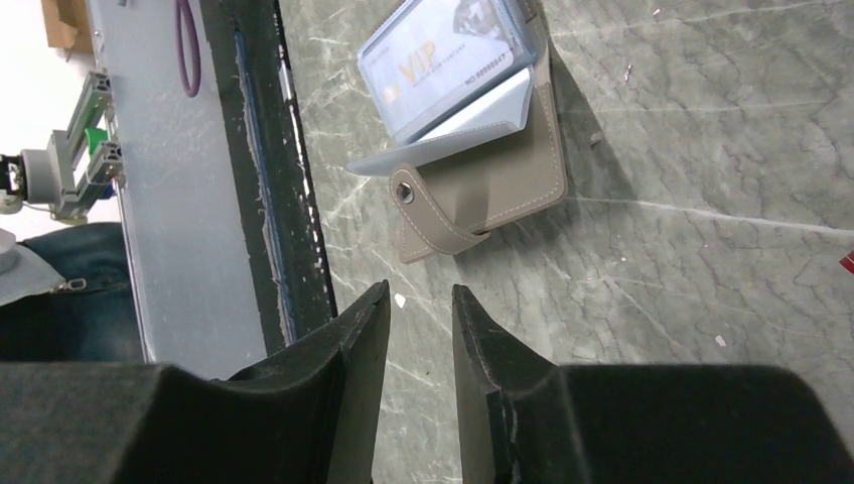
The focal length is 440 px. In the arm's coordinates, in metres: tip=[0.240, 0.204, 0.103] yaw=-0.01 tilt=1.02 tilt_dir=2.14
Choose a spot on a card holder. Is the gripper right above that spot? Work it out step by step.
Card holder: at (505, 193)
Where the gripper would land: (548, 266)
Offset right in the picture ≈ -0.005 m
Offset up in the picture ≈ 0.036 m
Picture right, in the arm's axes = (cos(yaw), sin(yaw)) = (cos(-0.01), sin(-0.01)) = (1.000, -0.010)
Picture up, in the arm's axes = (-sin(yaw), cos(yaw)) = (0.010, 1.000)
Move = offset right × picture right + offset up × picture up = -0.005 × (1.000, -0.010) + 0.036 × (0.010, 1.000) = (-0.005, 0.036) m
Target = tip + move = (0.240, 0.204) + (-0.005, 0.036) = (0.235, 0.240) m
Distance to move = √((-0.005)² + 0.036²) = 0.036 m
Lined up (within 0.02 m)? 0.036 ≥ 0.02, so no
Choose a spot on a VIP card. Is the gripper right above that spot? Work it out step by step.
VIP card: at (444, 66)
Where the gripper would land: (548, 266)
Offset right in the picture ≈ -0.048 m
Offset up in the picture ≈ 0.102 m
Picture right, in the arm's axes = (cos(yaw), sin(yaw)) = (cos(-0.01), sin(-0.01)) = (1.000, -0.010)
Picture up, in the arm's axes = (-sin(yaw), cos(yaw)) = (0.010, 1.000)
Move = offset right × picture right + offset up × picture up = -0.048 × (1.000, -0.010) + 0.102 × (0.010, 1.000) = (-0.047, 0.102) m
Target = tip + move = (0.240, 0.204) + (-0.047, 0.102) = (0.193, 0.306) m
Distance to move = √((-0.047)² + 0.102²) = 0.112 m
Lined up (within 0.02 m)? 0.112 ≥ 0.02, so no
